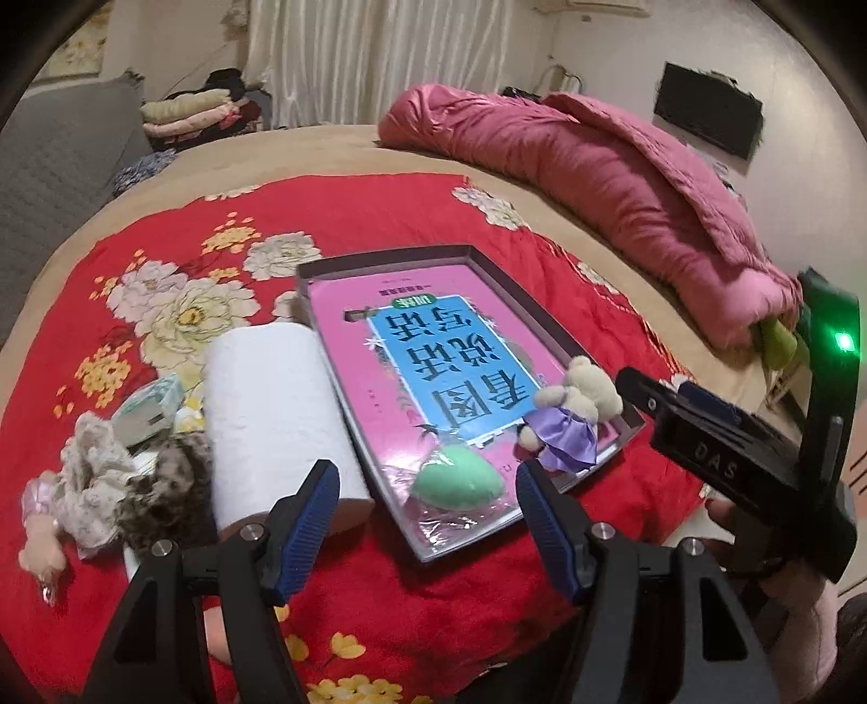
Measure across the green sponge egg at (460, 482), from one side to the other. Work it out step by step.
True span ≈ 3.9 cm
Edge pixels: (445, 509), (477, 454)
Span in pixels = √((477 - 445)² + (509 - 454)²) = 64 px
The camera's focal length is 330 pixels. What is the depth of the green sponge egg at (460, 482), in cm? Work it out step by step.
Distance from the camera = focal length × true span / span in pixels = 330 × 3.9 / 64 = 20.1 cm
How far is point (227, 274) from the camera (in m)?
0.366
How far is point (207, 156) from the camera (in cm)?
84.2
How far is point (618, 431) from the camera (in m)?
0.278
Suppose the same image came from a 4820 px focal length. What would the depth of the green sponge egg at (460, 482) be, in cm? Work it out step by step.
Distance from the camera = focal length × true span / span in pixels = 4820 × 3.9 / 64 = 293.7 cm
